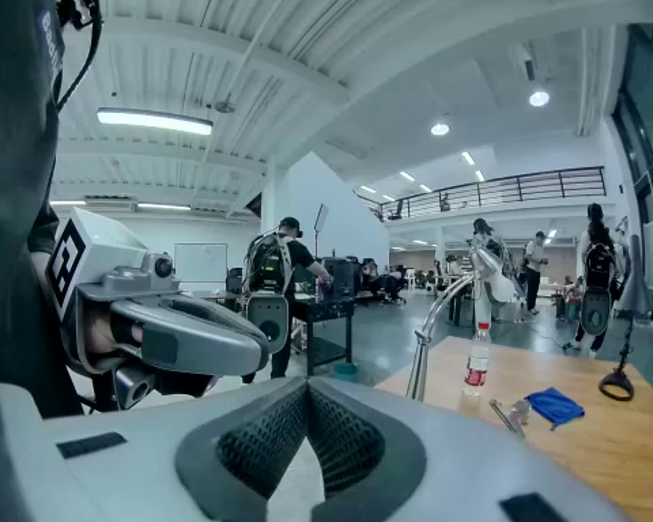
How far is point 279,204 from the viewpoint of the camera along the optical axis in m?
3.17

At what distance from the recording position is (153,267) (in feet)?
0.45

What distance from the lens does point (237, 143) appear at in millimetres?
2663

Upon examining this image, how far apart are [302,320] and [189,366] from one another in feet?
5.20

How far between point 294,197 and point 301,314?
7.706 ft

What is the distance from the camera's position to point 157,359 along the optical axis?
92 millimetres

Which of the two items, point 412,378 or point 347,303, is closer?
point 412,378

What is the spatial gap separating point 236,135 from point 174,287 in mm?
3105

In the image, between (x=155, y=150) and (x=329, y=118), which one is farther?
(x=155, y=150)

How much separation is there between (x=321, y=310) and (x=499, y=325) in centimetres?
285.1

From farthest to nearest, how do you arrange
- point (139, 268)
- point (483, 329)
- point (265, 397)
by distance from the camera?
point (483, 329), point (139, 268), point (265, 397)

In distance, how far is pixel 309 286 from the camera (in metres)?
2.39

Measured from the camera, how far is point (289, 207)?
332.5 cm

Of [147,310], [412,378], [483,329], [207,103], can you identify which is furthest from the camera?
[207,103]

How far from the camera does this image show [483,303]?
7.449 feet

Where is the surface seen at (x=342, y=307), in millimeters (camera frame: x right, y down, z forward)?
(142, 418, 1800)

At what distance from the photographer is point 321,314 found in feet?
5.43

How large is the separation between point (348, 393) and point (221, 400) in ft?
0.18

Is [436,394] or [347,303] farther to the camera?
[347,303]

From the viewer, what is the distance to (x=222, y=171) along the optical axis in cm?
338.4

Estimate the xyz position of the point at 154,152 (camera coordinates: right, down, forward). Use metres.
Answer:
(-2.461, -1.658, 2.287)

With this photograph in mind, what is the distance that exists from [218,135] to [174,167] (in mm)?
1424

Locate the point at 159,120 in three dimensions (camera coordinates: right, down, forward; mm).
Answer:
(-1571, -1422, 1450)
